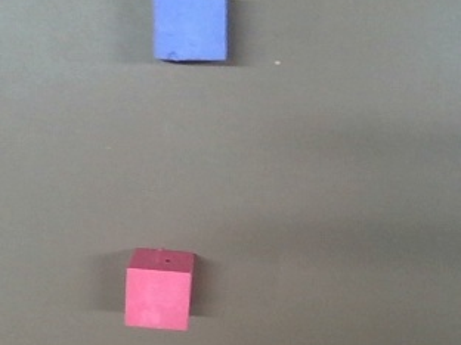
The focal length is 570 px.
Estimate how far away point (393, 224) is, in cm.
57.9
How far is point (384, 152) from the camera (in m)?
0.562
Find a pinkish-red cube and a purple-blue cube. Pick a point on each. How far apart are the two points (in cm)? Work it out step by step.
Pinkish-red cube: at (158, 292), depth ≈ 53.8 cm
Purple-blue cube: at (189, 24), depth ≈ 48.4 cm
Offset across the image ≈ 23.8 cm
Depth offset = 53.8 - 48.4 = 5.4 cm
Total distance = sqrt(offset across the image^2 + depth offset^2) = sqrt(23.8^2 + 5.4^2) = 24.4 cm
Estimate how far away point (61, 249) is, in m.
0.591
